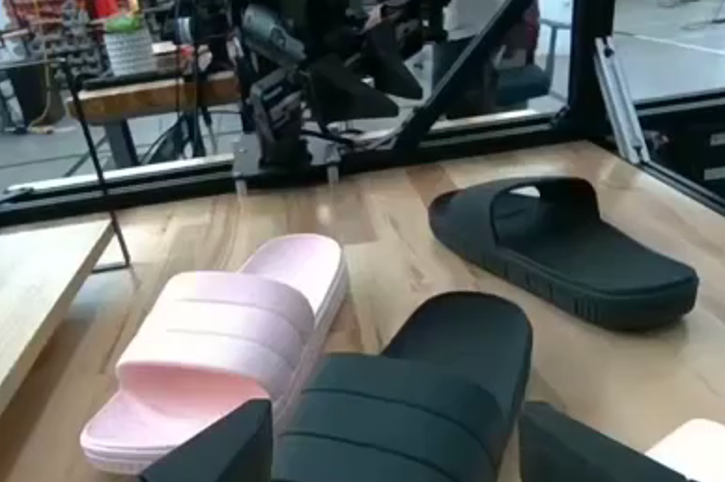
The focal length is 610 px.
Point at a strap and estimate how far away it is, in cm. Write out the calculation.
Position in the image: (397, 380)
Opposite edges: (326, 362), (506, 434)
Size in the image = √((506 - 326)² + (434 - 362)²) = 194 px
True size ≈ 8.5 cm
Distance from the camera = focal length · true size / size in the image = 610 · 8.5 / 194 = 26.7 cm
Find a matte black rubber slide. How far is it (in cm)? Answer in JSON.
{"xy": [389, 449], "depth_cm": 23.7}
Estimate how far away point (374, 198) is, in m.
0.646
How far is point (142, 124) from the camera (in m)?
2.083
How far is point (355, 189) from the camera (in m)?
0.685
